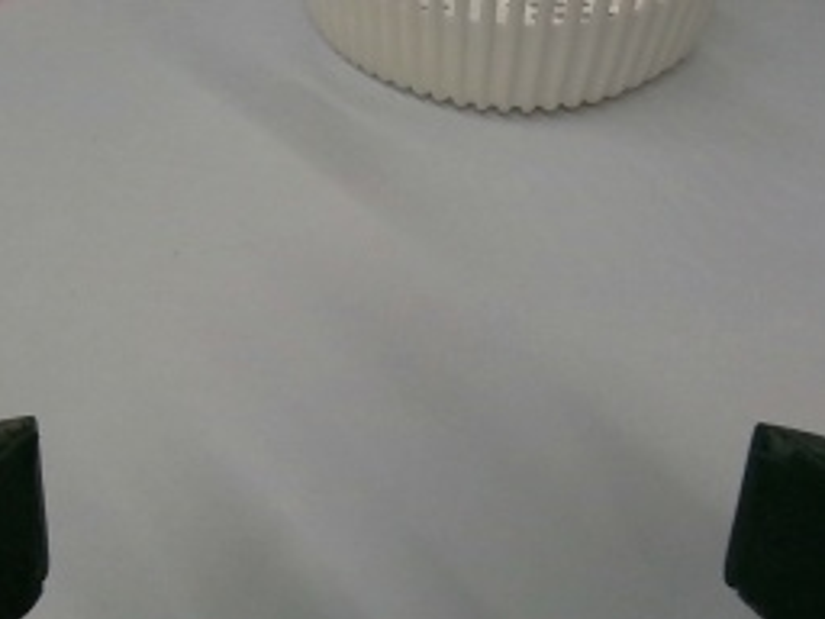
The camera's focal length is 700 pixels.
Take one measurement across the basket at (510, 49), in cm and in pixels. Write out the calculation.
True size ≈ 11.1 cm
Edge pixels: (343, 56), (684, 56)
Size in the image = 684 - 343 = 341 px
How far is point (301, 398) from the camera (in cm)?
17.6
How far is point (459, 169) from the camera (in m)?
0.22
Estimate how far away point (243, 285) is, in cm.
20.0
